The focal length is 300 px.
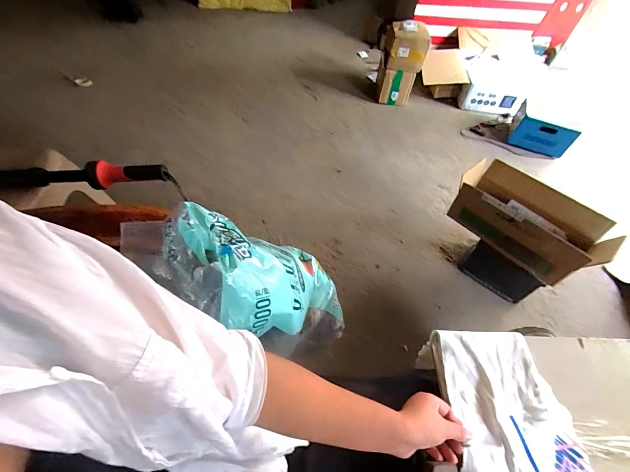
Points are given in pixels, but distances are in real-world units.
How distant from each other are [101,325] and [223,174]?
1.390 meters

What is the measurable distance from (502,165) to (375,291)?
0.594 m

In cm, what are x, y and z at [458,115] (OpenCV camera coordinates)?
(82.4, -68.9, 169.2)

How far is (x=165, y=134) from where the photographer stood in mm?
1809

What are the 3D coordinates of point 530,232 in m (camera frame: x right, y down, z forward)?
(0.608, -0.010, 0.832)

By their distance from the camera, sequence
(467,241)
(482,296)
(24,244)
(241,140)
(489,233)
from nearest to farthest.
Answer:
(24,244) < (489,233) < (482,296) < (467,241) < (241,140)

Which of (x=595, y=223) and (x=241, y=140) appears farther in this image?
(x=241, y=140)

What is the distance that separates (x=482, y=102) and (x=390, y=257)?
1171 mm

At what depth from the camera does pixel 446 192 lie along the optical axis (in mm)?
1344

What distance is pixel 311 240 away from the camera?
1212 millimetres

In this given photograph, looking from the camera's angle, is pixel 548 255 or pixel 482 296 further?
pixel 482 296

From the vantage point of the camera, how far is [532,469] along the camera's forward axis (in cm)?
41.0

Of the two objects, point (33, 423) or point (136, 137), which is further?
point (136, 137)

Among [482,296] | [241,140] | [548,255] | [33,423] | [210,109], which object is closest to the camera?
[33,423]

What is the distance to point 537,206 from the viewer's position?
0.922 m

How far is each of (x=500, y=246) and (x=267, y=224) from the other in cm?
86.5

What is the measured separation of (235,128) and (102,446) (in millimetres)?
1688

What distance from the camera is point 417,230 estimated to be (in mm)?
1212

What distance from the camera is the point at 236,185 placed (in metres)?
1.446

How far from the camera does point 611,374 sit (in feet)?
1.641

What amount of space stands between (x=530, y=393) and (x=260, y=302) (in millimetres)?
458

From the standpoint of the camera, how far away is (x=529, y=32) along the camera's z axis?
1.711m

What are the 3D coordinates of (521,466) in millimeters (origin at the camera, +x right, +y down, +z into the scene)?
(287, 321, 411)
